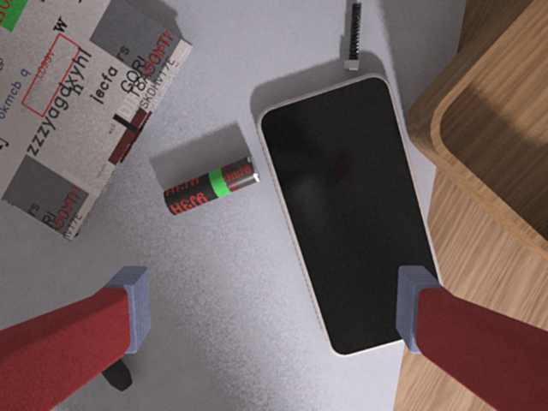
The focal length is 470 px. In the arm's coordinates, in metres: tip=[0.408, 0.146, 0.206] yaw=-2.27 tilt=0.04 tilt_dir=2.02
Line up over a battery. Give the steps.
Battery: at (211, 186)
Going straight down, the gripper lands at: (276, 208)
Error right in the image ≈ -0.033 m
Error up in the image ≈ 0.014 m
Image right, in the arm's axes = (cos(yaw), sin(yaw)) = (cos(-2.27), sin(-2.27)) = (-0.644, -0.765)
Image up, in the arm's axes = (-sin(yaw), cos(yaw)) = (0.765, -0.644)
Move = error right × image right + error up × image up = -0.033 × (-0.644, -0.765) + 0.014 × (0.765, -0.644) = (0.032, 0.016) m
Target = tip + move = (0.408, 0.146) + (0.032, 0.016) = (0.440, 0.162) m
Length of the move = √(0.032² + 0.016²) = 0.036 m
Lined up before moving (within 0.02 m)? 0.036 ≥ 0.02, so no
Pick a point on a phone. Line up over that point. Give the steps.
Phone: at (349, 205)
Going straight down, the gripper lands at: (276, 208)
Error right in the image ≈ 0.039 m
Error up in the image ≈ 0.003 m
Image right, in the arm's axes = (cos(yaw), sin(yaw)) = (cos(-2.27), sin(-2.27)) = (-0.644, -0.765)
Image up, in the arm's axes = (-sin(yaw), cos(yaw)) = (0.765, -0.644)
Move = error right × image right + error up × image up = 0.039 × (-0.644, -0.765) + 0.003 × (0.765, -0.644) = (-0.023, -0.032) m
Target = tip + move = (0.408, 0.146) + (-0.023, -0.032) = (0.385, 0.114) m
Length of the move = √((-0.023)² + (-0.032)²) = 0.039 m
Lined up before moving (within 0.02 m)? 0.039 ≥ 0.02, so no
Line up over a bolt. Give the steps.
Bolt: at (354, 38)
Going straight down, the gripper lands at: (276, 208)
Error right in the image ≈ 0.039 m
Error up in the image ≈ 0.087 m
Image right, in the arm's axes = (cos(yaw), sin(yaw)) = (cos(-2.27), sin(-2.27)) = (-0.644, -0.765)
Image up, in the arm's axes = (-sin(yaw), cos(yaw)) = (0.765, -0.644)
Move = error right × image right + error up × image up = 0.039 × (-0.644, -0.765) + 0.087 × (0.765, -0.644) = (0.041, -0.086) m
Target = tip + move = (0.408, 0.146) + (0.041, -0.086) = (0.449, 0.060) m
Length of the move = √(0.041² + (-0.086)²) = 0.095 m
Lined up before moving (within 0.02 m)? 0.095 ≥ 0.02, so no
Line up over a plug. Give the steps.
Plug: at (118, 375)
Going straight down, the gripper lands at: (276, 208)
Error right in the image ≈ -0.090 m
Error up in the image ≈ -0.095 m
Image right, in the arm's axes = (cos(yaw), sin(yaw)) = (cos(-2.27), sin(-2.27)) = (-0.644, -0.765)
Image up, in the arm's axes = (-sin(yaw), cos(yaw)) = (0.765, -0.644)
Move = error right × image right + error up × image up = -0.090 × (-0.644, -0.765) + (-0.095) × (0.765, -0.644) = (-0.015, 0.130) m
Target = tip + move = (0.408, 0.146) + (-0.015, 0.130) = (0.393, 0.276) m
Length of the move = √((-0.015)² + 0.130²) = 0.131 m
Lined up before moving (within 0.02 m)? 0.131 ≥ 0.02, so no
